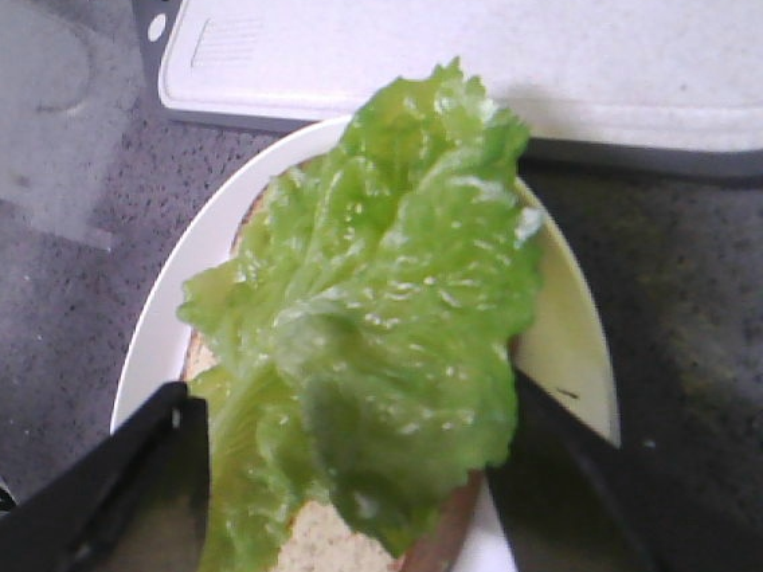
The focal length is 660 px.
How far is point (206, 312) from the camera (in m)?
0.181
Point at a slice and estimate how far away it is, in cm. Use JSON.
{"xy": [321, 548], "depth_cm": 16.4}
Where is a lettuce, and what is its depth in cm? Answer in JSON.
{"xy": [387, 301], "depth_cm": 12.4}
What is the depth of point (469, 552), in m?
0.154
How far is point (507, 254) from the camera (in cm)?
11.8
